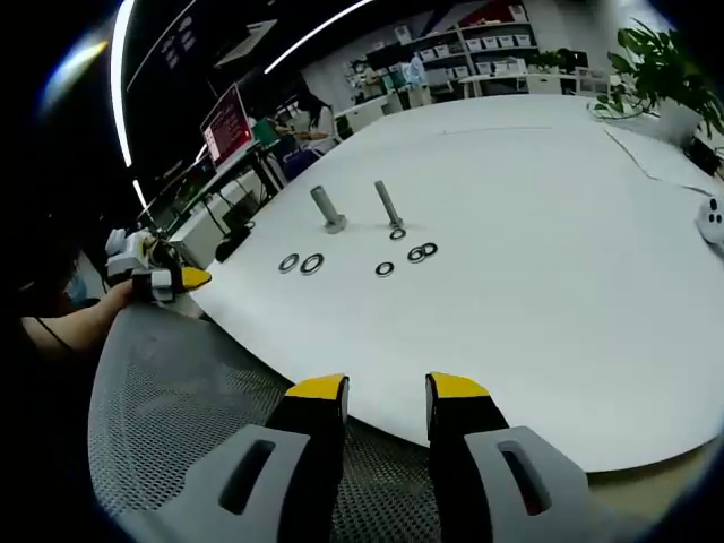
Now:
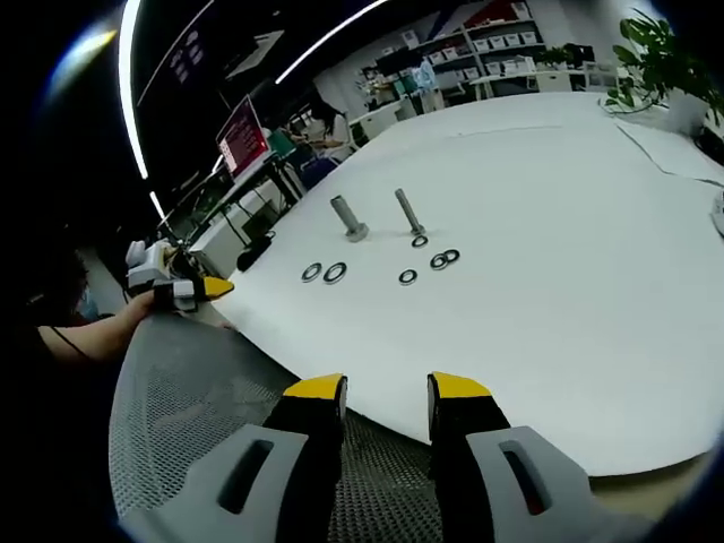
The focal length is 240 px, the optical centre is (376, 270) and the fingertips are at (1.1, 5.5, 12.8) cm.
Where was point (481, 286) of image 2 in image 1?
[460, 281]
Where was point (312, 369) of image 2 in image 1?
[289, 362]
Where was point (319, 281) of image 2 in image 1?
[296, 272]
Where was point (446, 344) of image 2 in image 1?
[425, 339]
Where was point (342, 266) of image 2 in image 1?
[319, 257]
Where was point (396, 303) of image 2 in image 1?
[373, 297]
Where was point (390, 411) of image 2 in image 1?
[382, 410]
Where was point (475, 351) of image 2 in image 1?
[456, 347]
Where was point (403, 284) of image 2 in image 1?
[380, 276]
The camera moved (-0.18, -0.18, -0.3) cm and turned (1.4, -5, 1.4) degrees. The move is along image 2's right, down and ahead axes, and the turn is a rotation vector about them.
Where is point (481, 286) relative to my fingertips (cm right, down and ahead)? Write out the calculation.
Same point in image 1: (460, 281)
Lens distortion: small
Without the rotation = (460, 281) rotated by (-1.4, 5, -1.4) degrees = (485, 285)
Parallax in x = 485 - 481 = 4 px, too small to triangulate
Depth by eye ≈ 18.7 cm
Right of the camera ≈ 8.8 cm
Down from the camera ≈ 1.3 cm
From the fingertips = (right, down, depth) - fingertips = (8.8, 1.3, 18.7) - (1.1, 5.5, 12.8) = (7.7, -4.2, 5.9) cm
If I closed now, would that point be between the fingertips? no
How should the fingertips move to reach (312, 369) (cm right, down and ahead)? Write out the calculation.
Same point in image 1: (289, 362)
Lens distortion: small
Without the rotation = (289, 362) rotated by (-1.4, 5, -1.4) degrees = (314, 368)
Parallax in x = 314 - 312 = 2 px, too small to triangulate
Depth by eye ≈ 21.0 cm
Right of the camera ≈ -6.1 cm
Down from the camera ≈ 9.4 cm
From the fingertips = (right, down, depth) - fingertips = (-6.1, 9.4, 21.0) - (1.1, 5.5, 12.8) = (-7.2, 3.9, 8.2) cm
If I closed now, would that point be between the fingertips? no
